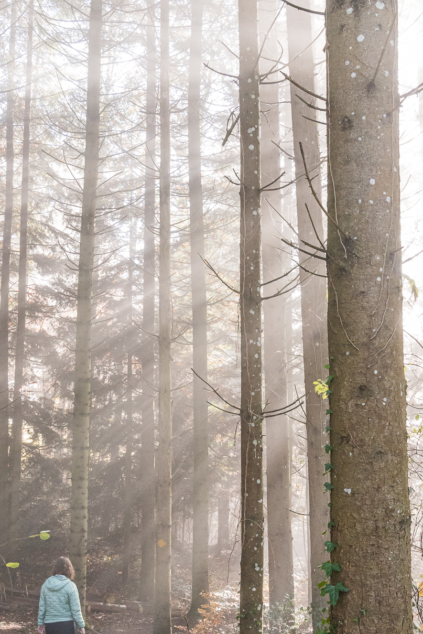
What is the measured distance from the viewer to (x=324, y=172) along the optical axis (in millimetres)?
7966

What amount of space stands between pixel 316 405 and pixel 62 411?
36.2 ft

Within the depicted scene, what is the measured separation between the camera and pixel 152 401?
15.6m

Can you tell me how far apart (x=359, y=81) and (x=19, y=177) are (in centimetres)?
1984

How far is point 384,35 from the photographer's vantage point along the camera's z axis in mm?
3434

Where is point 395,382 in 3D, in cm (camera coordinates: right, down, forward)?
(103, 37, 319)

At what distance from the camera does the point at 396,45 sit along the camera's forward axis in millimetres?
3464

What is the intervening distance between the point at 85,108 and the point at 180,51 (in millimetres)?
3187

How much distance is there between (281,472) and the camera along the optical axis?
998 cm

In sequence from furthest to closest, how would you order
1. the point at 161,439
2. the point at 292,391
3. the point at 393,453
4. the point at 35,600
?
the point at 292,391
the point at 35,600
the point at 161,439
the point at 393,453

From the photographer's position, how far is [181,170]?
14626mm

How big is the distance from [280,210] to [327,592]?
10.9m

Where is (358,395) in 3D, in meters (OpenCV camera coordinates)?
(0.82, 0.44, 3.16)

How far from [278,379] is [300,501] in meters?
23.5

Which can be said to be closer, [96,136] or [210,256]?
[96,136]

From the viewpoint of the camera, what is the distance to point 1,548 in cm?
1475

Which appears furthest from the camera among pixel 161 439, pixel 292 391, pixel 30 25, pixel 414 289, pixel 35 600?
pixel 292 391

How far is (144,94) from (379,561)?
14.6m

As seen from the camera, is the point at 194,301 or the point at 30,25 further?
the point at 30,25

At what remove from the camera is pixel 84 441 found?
31.7ft

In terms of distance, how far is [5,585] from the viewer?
531 inches

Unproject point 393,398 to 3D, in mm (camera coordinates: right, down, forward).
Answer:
(1018, 463, 3166)

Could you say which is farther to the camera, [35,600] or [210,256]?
[210,256]
